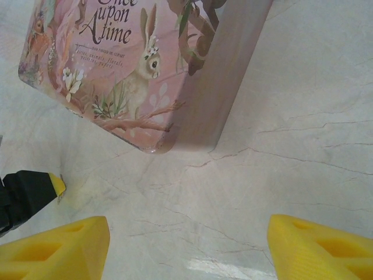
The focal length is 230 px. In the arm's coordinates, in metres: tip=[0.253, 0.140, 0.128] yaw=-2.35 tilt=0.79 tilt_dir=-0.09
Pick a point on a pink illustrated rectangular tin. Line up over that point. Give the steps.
Pink illustrated rectangular tin: at (117, 70)
Where the gripper would land: (262, 196)
Gap right in the image ≈ -0.083 m
Gap up in the image ≈ 0.100 m
Image right, in the arm's axes = (cos(yaw), sin(yaw)) = (cos(-2.35), sin(-2.35)) = (-0.703, -0.711)
Image up, in the arm's axes = (-sin(yaw), cos(yaw)) = (0.711, -0.703)
Move = gap right × image right + gap up × image up = -0.083 × (-0.703, -0.711) + 0.100 × (0.711, -0.703) = (0.129, -0.011) m
Target = tip + move = (0.253, 0.140) + (0.129, -0.011) = (0.382, 0.129) m
Distance to move = √(0.129² + (-0.011)²) = 0.129 m
Lined up before the move (within 0.02 m)? 0.129 ≥ 0.02, so no
